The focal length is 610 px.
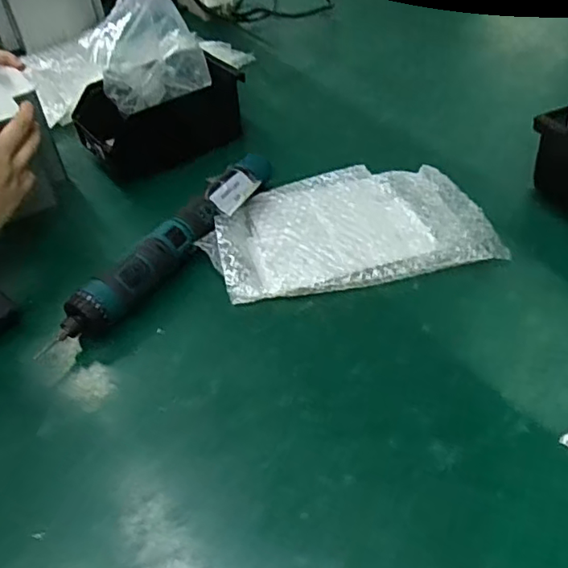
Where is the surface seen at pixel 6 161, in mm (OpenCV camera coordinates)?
(-244, -108, 532)

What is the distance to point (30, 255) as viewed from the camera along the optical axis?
58.1cm

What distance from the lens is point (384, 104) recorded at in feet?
2.55

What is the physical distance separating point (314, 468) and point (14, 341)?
0.28 meters

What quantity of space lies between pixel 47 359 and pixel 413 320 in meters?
0.30

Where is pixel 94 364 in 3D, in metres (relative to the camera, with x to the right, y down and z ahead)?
(-0.151, 0.064, 0.483)

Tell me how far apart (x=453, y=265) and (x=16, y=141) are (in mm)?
412

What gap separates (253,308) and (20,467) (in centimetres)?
21.3

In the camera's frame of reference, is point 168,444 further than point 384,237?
No

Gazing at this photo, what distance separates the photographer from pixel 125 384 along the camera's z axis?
1.533ft

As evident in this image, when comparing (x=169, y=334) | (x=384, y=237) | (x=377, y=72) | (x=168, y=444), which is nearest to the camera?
(x=168, y=444)

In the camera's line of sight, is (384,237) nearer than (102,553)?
No

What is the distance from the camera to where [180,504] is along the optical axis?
397mm

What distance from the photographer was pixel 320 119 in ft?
2.48

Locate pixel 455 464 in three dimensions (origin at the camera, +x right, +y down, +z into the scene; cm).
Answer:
(11.4, 11.9, 40.0)

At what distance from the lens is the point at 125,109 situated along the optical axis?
2.235 ft

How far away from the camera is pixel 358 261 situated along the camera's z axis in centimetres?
53.4

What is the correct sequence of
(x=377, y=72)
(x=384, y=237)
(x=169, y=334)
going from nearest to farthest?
(x=169, y=334), (x=384, y=237), (x=377, y=72)

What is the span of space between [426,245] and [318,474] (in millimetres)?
237

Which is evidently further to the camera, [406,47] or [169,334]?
[406,47]

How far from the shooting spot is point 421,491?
38.9 centimetres

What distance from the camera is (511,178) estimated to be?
0.63 metres

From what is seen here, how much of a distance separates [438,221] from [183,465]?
1.039ft
